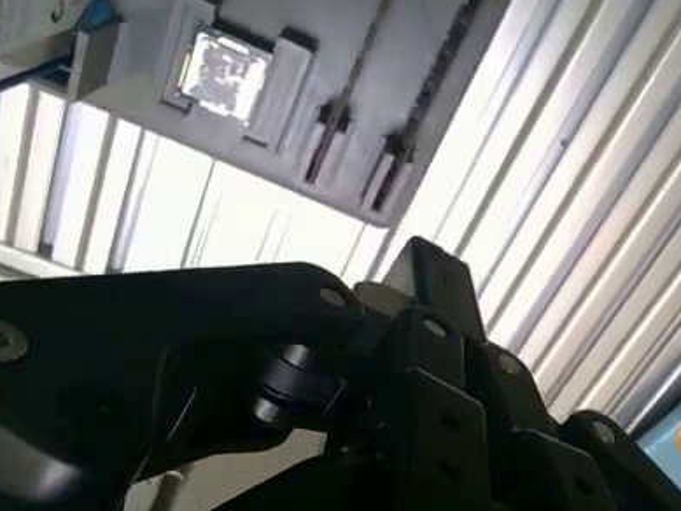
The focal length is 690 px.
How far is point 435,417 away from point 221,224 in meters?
0.32

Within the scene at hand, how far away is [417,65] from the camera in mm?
335

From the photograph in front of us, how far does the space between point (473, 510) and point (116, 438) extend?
39 mm

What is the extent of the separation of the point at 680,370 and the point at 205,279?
384 millimetres

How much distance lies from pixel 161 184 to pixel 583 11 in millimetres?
232

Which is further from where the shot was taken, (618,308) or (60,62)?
(618,308)

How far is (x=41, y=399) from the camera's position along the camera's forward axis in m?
0.07

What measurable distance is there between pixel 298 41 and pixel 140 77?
0.08 m

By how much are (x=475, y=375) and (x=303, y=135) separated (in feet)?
0.82

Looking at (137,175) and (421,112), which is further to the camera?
(137,175)

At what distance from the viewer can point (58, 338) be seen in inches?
3.19

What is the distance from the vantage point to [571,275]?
0.39m

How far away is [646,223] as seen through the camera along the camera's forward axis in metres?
0.37

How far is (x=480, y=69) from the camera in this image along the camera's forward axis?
1.115ft

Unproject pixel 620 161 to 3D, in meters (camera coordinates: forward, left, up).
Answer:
(0.353, -0.146, 0.049)

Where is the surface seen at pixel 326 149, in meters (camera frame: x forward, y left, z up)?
(0.338, 0.006, 0.050)

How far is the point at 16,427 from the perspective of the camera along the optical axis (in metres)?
0.07

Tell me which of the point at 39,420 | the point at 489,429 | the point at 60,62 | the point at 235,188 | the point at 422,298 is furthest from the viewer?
the point at 235,188

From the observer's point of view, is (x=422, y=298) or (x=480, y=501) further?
(x=422, y=298)

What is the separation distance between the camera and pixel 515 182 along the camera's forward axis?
0.36 m

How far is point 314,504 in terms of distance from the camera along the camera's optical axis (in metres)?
0.08

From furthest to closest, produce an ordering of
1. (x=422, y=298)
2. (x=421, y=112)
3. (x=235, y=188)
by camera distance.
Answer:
(x=235, y=188) → (x=421, y=112) → (x=422, y=298)

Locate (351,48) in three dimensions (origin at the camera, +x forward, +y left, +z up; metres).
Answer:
(0.334, -0.006, 0.098)
